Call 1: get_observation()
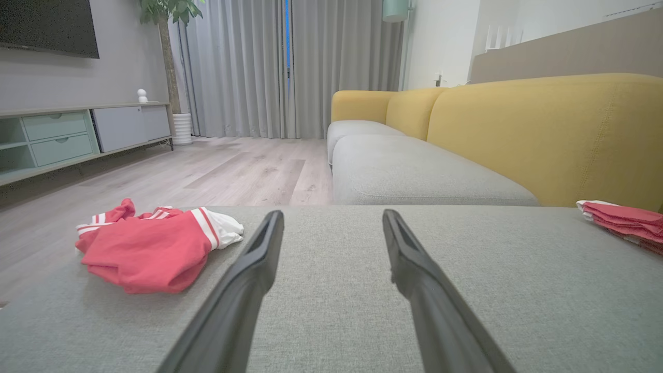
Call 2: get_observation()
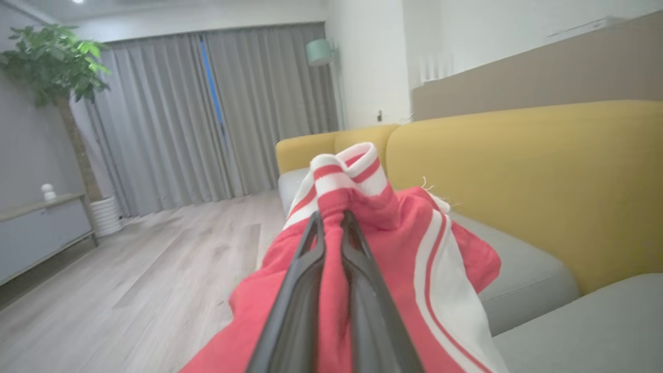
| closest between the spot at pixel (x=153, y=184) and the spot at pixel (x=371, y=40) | spot at pixel (x=371, y=40) |
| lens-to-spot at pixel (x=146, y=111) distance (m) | 3.0 |
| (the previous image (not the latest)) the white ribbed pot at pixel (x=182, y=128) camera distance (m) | 2.9 |
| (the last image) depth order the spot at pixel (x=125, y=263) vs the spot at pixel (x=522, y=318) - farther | spot at pixel (x=125, y=263) |
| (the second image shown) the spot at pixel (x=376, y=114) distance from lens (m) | 2.2 |
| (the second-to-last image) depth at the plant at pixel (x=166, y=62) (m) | 2.7 |
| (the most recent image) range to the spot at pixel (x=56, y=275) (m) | 1.7 |
